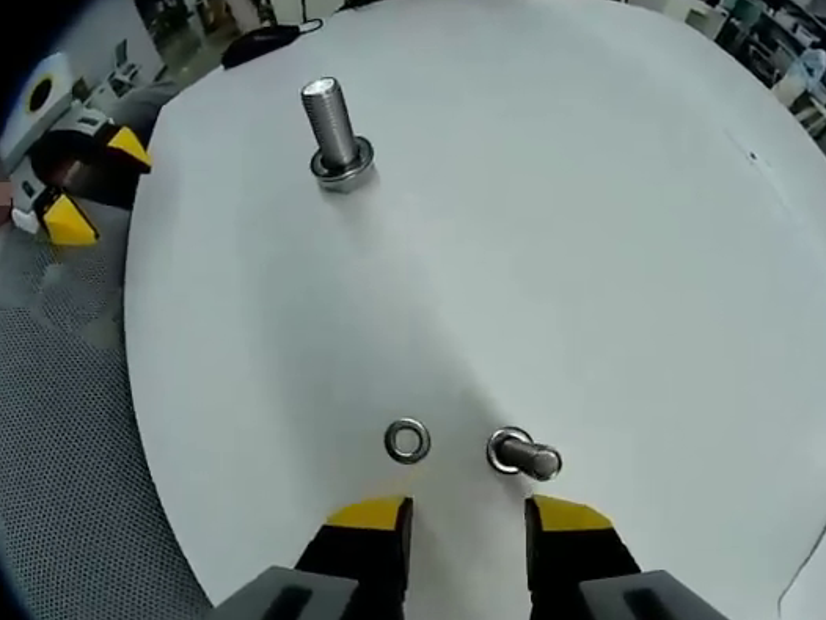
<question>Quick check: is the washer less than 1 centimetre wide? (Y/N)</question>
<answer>N.</answer>
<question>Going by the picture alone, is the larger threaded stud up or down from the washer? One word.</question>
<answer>Up.</answer>
